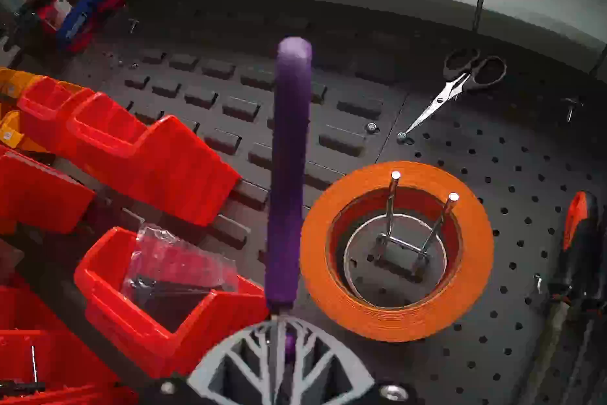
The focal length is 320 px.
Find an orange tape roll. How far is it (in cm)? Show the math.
Position in the image: (358, 195)
Endpoints: (396, 161), (396, 342)
Apparent size = 342 - 161 = 181 px
Actual size ≈ 11.3 cm
Distance = focal length * actual size / apparent size = 320 * 11.3 / 181 = 20.0 cm
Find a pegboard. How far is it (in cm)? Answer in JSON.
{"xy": [196, 58], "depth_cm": 46.2}
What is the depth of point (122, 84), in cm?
50.4
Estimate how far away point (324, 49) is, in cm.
40.3
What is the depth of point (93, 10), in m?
0.447
